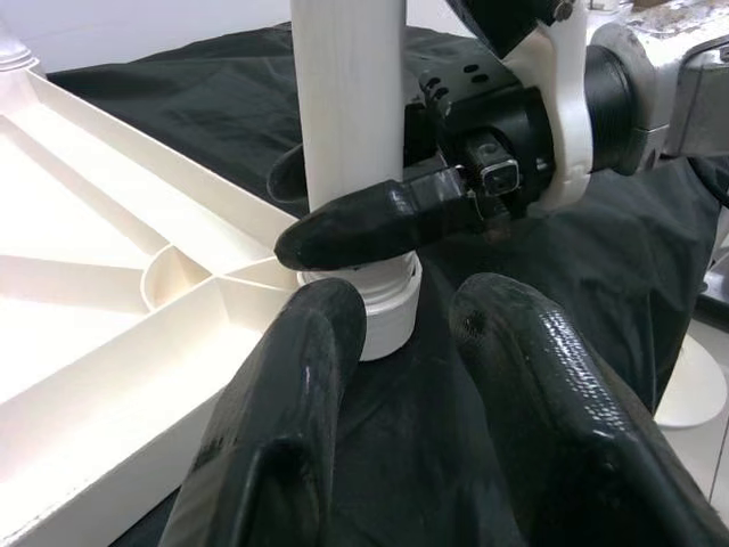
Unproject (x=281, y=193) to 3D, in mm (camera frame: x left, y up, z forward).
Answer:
(35, 33, 189)

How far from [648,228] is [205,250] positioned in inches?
9.29

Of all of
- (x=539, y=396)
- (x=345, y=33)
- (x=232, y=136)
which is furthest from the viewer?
(x=232, y=136)

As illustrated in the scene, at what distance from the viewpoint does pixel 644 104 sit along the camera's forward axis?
5.95 inches

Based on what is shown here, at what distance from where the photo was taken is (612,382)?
0.198ft

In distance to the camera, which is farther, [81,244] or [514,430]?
[81,244]

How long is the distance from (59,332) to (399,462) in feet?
0.464

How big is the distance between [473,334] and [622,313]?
16.9 cm

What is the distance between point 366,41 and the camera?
0.120m

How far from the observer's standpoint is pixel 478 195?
5.61 inches

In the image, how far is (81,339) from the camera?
0.589ft

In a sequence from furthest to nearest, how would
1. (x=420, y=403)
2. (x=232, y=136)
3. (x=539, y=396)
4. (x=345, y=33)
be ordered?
1. (x=232, y=136)
2. (x=420, y=403)
3. (x=345, y=33)
4. (x=539, y=396)

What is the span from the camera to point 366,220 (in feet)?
0.444

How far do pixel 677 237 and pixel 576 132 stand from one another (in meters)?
0.158

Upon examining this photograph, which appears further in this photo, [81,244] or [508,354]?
[81,244]

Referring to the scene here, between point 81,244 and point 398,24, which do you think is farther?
point 81,244

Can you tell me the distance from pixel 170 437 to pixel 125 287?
0.090 metres

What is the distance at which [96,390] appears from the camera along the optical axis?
148mm

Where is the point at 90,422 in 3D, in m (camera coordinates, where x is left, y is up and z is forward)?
(0.090, -0.048, 0.149)

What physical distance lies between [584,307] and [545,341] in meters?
0.172

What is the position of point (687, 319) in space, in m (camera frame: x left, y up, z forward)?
(-0.158, -0.022, 0.228)

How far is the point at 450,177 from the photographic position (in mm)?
139

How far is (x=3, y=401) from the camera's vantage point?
128 mm
